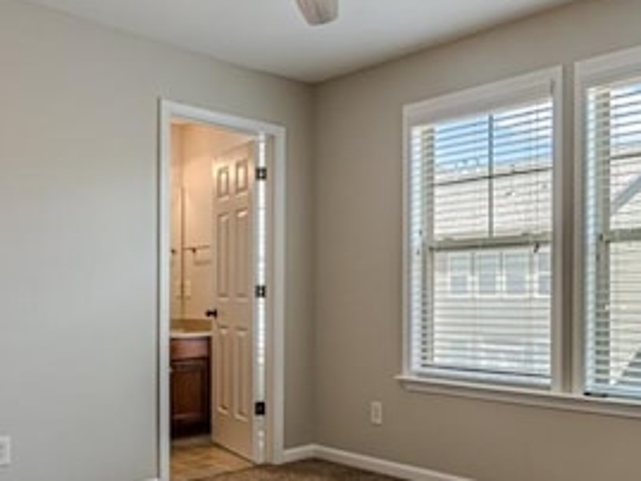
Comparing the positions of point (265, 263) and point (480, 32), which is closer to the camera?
point (480, 32)

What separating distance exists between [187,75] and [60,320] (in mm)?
1518

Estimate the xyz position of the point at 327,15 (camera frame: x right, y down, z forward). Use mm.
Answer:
(38, -817, 2698)

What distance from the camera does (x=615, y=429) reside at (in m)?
3.13

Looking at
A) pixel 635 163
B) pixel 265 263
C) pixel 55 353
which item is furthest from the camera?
pixel 265 263

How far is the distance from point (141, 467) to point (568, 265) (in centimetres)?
245

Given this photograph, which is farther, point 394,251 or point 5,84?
point 394,251

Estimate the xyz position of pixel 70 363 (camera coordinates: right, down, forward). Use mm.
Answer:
(-1215, 611, 3748)

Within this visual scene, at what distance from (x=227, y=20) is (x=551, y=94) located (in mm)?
1650

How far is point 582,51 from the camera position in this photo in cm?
335

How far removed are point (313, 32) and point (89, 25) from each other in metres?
1.13

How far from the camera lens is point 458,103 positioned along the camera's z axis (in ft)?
12.9

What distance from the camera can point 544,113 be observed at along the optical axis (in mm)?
3548

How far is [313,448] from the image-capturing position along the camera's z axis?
4729 mm

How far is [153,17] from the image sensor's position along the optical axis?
12.5 ft

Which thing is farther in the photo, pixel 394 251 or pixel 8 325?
pixel 394 251

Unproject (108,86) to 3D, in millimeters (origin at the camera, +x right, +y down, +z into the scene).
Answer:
(-1072, -788, 3946)

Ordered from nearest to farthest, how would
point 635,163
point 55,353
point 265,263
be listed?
point 635,163 → point 55,353 → point 265,263

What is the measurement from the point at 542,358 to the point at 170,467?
2.36 metres

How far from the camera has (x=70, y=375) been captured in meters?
3.75

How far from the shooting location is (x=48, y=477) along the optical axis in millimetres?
3641

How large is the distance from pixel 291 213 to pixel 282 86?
80 centimetres

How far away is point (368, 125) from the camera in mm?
4504
